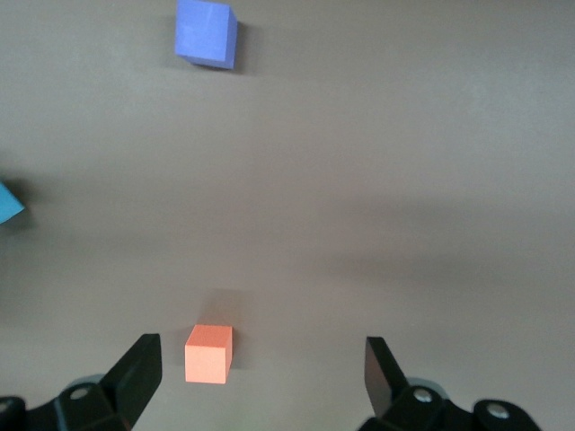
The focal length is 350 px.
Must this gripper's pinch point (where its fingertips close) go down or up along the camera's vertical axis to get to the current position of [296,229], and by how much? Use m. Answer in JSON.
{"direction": "up", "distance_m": 0.041}

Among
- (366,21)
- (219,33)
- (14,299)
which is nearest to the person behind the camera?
(219,33)

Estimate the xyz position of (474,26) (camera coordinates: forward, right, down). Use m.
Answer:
(0.452, 0.243, -0.250)

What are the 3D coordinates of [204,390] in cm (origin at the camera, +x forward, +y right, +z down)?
(59.5, -14.7, 29.9)

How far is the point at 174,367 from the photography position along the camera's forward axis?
584mm

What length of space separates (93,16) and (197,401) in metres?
0.611

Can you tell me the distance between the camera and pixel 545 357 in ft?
1.898

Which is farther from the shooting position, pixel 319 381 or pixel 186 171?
pixel 319 381

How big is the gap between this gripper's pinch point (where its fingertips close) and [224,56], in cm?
35.5

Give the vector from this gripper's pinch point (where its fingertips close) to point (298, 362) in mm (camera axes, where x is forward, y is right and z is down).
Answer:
(417, 26, 184)

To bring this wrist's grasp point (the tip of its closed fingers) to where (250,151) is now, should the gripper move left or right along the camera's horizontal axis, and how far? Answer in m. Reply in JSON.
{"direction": "left", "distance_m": 0.045}

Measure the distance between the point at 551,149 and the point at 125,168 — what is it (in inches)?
24.05

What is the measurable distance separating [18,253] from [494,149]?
728mm

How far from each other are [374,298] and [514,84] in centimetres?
36.4

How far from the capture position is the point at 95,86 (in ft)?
1.542

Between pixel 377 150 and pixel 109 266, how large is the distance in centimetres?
44.2

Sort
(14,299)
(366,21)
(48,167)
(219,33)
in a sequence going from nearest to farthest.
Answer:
(219,33)
(366,21)
(48,167)
(14,299)

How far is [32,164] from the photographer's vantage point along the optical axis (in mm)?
497

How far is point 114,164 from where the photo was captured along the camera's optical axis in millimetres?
497

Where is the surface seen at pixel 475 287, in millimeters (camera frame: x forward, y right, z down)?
(546, 294, 112)

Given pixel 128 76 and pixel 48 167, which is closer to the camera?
pixel 128 76

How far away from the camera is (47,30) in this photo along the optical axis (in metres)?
0.453

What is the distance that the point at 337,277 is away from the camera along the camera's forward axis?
1.777ft

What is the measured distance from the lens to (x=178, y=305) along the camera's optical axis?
21.81 inches

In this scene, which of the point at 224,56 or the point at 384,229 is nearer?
the point at 224,56

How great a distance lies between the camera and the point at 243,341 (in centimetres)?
57.0

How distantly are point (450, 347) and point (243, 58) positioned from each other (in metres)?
0.550
